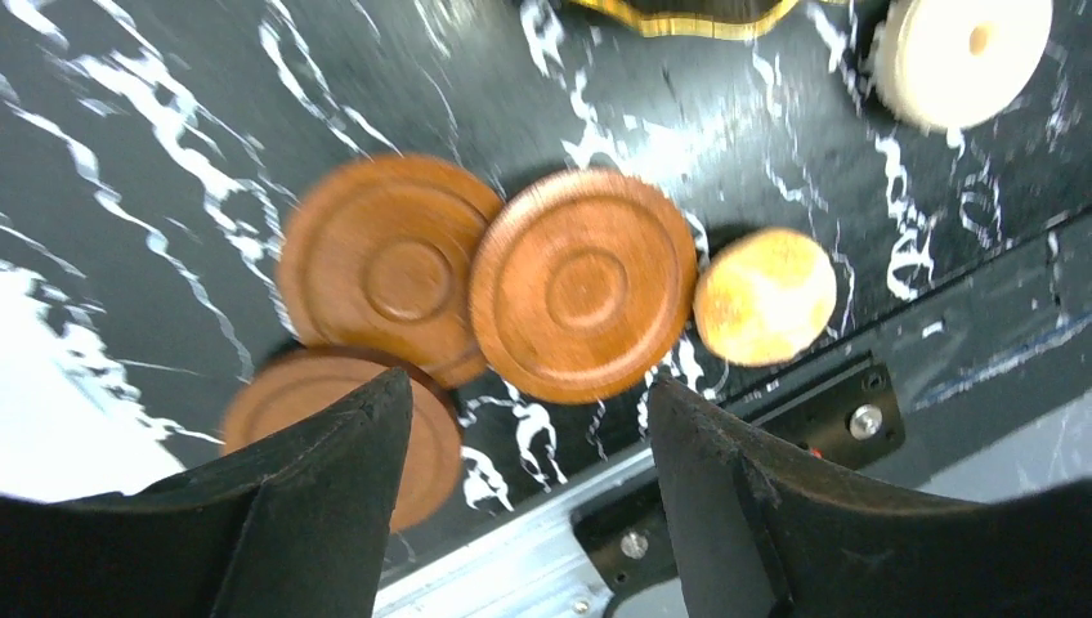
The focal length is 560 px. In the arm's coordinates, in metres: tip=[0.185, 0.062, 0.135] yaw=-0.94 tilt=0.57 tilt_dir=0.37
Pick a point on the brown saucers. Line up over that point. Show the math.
Brown saucers: at (582, 286)
Going straight down, the gripper lands at: (494, 285)
Offset right in the picture ≈ 0.042 m
Offset up in the picture ≈ -0.006 m
Picture right, in the arm's axes = (cos(yaw), sin(yaw)) = (cos(-0.94), sin(-0.94)) = (0.590, -0.808)
Picture up, in the arm's axes = (-sin(yaw), cos(yaw)) = (0.808, 0.590)
Move = offset right × picture right + offset up × picture up = 0.042 × (0.590, -0.808) + (-0.006) × (0.808, 0.590) = (0.020, -0.037) m
New position = tip + move = (0.185, 0.062) + (0.020, -0.037) = (0.205, 0.025) m
Distance to move = √(0.020² + (-0.037)²) = 0.042 m
Lined up already (within 0.02 m)? 0.042 ≥ 0.02, so no
